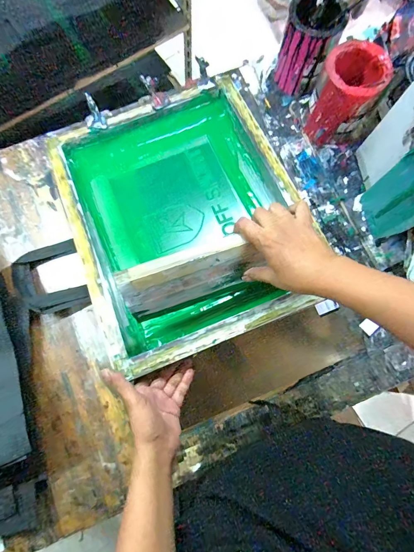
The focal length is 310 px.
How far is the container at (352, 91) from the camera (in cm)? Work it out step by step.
Edges: (303, 129), (386, 52)
Physical size ~ 21.5 cm
Size in pixels = sqrt((386 - 303)**2 + (129 - 52)**2) = 113 px
Distance from the camera = focal length * physical size / size in pixels = 310 * 21.5 / 113 = 59.0 cm
